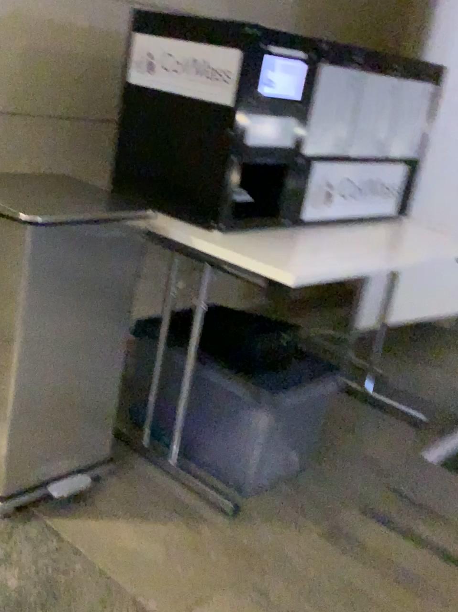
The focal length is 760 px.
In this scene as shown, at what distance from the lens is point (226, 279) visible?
3.48 m

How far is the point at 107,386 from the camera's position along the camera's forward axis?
6.57 ft

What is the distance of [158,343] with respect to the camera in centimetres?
234

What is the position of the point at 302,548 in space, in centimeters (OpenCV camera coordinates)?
(19, 63, 199)

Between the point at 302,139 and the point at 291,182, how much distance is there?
4.6 inches

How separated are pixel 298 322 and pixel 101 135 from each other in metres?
1.55

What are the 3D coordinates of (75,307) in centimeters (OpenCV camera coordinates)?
(-36, 0, 177)

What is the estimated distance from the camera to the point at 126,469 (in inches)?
86.9

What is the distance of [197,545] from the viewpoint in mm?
1913

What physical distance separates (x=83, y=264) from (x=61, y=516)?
0.66 m

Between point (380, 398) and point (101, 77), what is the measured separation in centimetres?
163

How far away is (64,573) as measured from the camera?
1.70 metres

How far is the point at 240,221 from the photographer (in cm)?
206

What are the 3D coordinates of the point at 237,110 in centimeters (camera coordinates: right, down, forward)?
(2, -49, 190)

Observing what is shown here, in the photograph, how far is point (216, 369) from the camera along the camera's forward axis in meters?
2.22

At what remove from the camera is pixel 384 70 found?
88.5 inches
